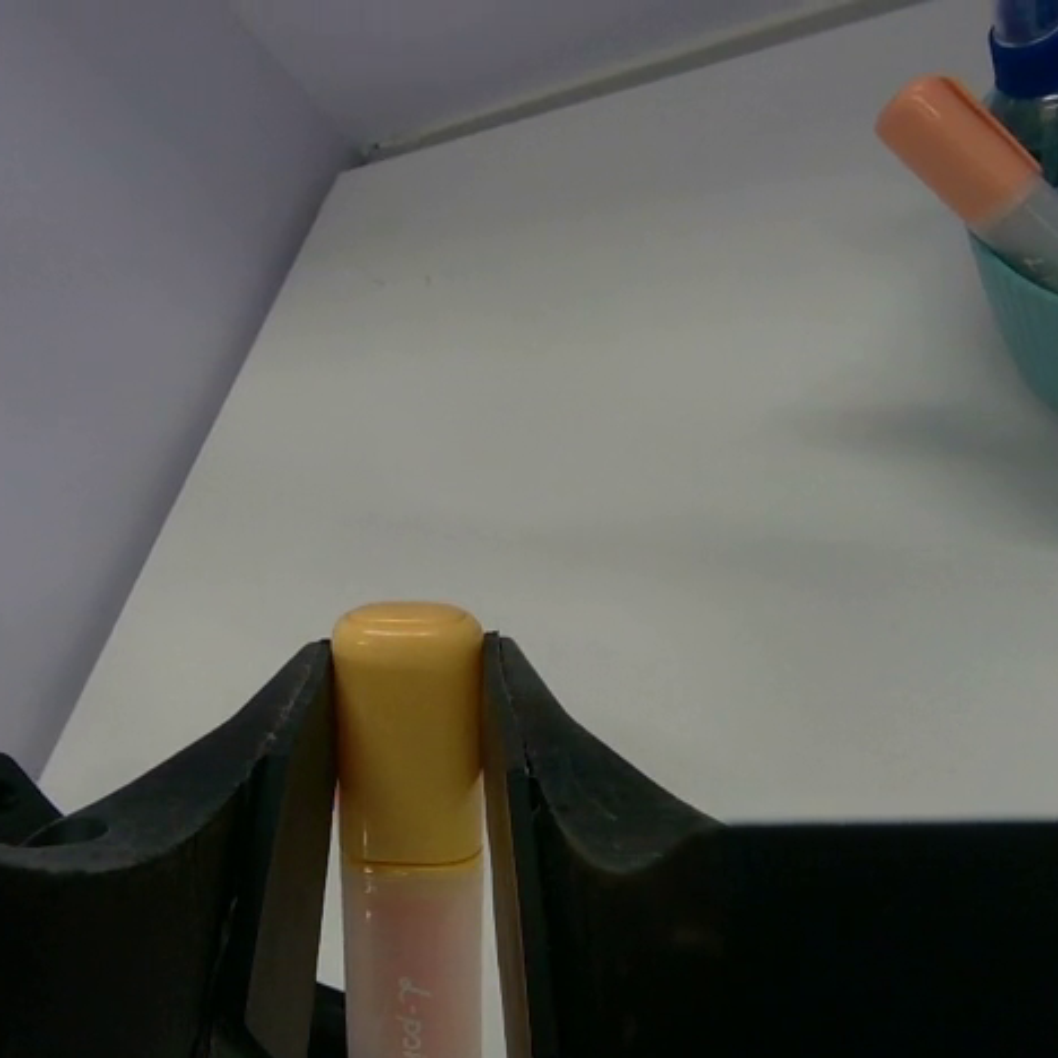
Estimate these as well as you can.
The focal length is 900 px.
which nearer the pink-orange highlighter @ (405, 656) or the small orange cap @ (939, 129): the pink-orange highlighter
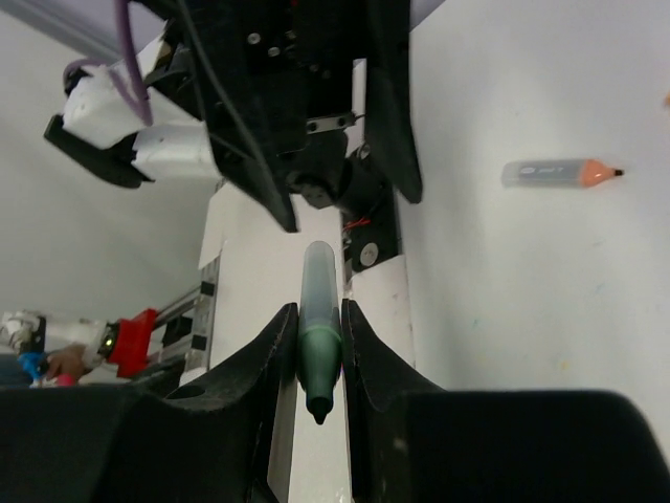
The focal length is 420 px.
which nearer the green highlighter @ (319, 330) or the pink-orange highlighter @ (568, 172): the green highlighter
